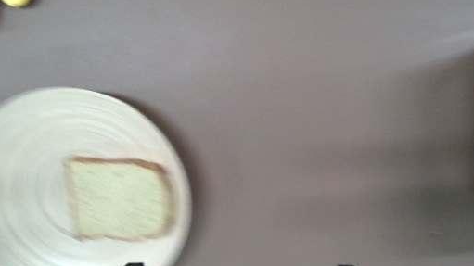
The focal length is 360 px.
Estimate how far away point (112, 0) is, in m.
0.472
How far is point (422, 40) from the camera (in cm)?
47.2
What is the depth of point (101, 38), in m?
0.480
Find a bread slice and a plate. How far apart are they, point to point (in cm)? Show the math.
Bread slice: pixel (121, 196), depth ≈ 48.4 cm
Plate: pixel (22, 226), depth ≈ 50.2 cm
Gap in the image plane ≈ 15.6 cm
Depth gap = 50.2 - 48.4 = 1.8 cm
Straight-line distance = sqrt(gap in the image plane^2 + depth gap^2) = sqrt(15.6^2 + 1.8^2) = 15.7 cm
